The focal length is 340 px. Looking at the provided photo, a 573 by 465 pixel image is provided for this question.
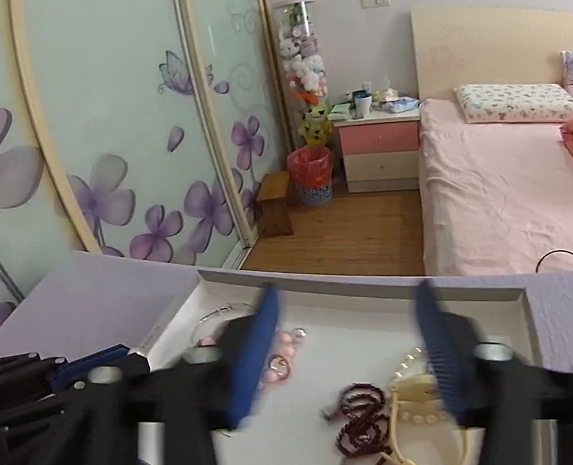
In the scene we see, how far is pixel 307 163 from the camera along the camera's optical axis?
1867 millimetres

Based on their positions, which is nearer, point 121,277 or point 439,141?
point 121,277

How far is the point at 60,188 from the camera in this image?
2.446ft

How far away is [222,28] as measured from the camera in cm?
145.1

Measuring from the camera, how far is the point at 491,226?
802 mm

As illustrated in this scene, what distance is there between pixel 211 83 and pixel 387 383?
1.484 m

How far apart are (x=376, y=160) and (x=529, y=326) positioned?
172.4cm

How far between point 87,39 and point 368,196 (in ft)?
5.361

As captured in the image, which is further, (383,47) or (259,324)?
(383,47)

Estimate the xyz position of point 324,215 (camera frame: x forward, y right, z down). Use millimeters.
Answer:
(1876, 209, -93)

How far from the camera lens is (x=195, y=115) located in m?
1.372

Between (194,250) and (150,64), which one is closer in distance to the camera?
(150,64)

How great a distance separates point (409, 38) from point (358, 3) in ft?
1.250

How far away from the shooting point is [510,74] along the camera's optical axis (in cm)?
150.9

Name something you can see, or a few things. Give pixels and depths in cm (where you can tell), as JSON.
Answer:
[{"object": "tray", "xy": [519, 306], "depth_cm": 23.5}, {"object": "cream watch", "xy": [420, 396], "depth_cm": 20.2}, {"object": "dark red bead string", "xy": [359, 424]}]

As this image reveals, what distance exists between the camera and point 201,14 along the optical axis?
127.8 cm

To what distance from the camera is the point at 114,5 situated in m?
0.855

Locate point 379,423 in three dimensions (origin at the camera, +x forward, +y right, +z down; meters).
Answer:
(0.210, 0.059, 0.138)
